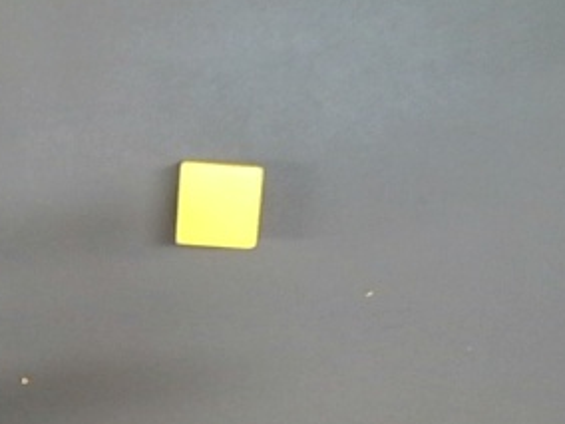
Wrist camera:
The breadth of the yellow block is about 5.0 centimetres.
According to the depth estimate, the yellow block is 46.5 centimetres from the camera.
